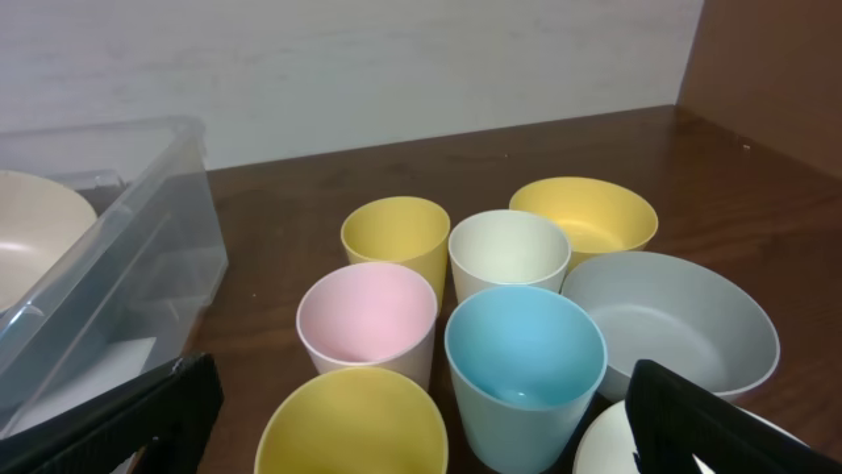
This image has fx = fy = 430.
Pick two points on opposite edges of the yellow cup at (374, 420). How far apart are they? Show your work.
True size ≈ 7.2 cm
Opposite edges: (270, 420), (442, 420)
Size in the image = 442 - 270 = 172 px
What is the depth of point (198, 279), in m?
0.35
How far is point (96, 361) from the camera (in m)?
0.23
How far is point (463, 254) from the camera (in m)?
0.30
